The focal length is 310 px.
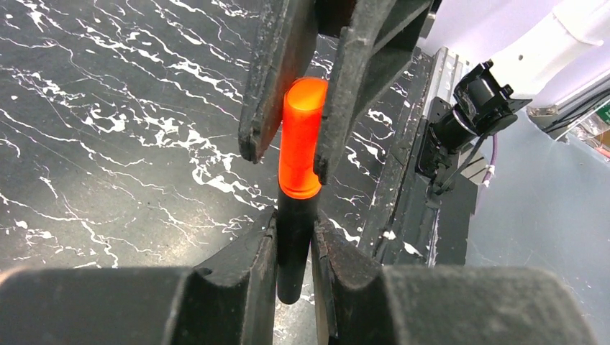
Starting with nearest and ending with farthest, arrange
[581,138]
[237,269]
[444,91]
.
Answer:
[237,269]
[444,91]
[581,138]

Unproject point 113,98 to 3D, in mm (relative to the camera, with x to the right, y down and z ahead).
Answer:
(-220, -91, 365)

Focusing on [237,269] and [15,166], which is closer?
[237,269]

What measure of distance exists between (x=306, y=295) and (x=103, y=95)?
12.89 inches

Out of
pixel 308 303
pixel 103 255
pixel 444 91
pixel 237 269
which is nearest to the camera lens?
pixel 237 269

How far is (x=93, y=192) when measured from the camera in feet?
1.011

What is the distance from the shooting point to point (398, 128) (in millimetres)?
523

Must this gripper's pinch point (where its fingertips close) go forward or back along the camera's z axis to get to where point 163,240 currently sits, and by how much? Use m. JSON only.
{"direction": "forward", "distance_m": 0.161}

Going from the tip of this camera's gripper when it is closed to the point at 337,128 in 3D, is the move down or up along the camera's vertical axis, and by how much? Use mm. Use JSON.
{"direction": "up", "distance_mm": 30}

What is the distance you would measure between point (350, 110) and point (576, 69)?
80.5cm

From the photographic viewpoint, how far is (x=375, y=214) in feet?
1.385

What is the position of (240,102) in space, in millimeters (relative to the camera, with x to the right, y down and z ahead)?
(-81, -101, 430)

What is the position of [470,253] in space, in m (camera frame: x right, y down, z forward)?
(0.244, 0.112, 0.442)

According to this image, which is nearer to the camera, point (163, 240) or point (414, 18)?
point (414, 18)

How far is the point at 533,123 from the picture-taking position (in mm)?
690

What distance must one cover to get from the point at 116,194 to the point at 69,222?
4.6 cm

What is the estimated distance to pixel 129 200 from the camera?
0.317m

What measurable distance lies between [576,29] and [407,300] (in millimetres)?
455

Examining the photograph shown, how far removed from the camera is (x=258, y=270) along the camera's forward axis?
0.077 m

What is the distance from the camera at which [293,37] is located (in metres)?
0.089

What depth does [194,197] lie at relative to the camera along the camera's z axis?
34.3 cm

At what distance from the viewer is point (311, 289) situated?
0.339 metres

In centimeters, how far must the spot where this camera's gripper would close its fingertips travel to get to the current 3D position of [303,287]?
21.4

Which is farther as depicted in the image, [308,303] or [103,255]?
[308,303]

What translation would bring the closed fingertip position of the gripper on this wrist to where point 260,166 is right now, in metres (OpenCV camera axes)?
(-0.047, -0.029, 0.242)

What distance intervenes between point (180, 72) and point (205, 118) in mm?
80

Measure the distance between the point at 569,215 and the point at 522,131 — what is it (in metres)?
0.190
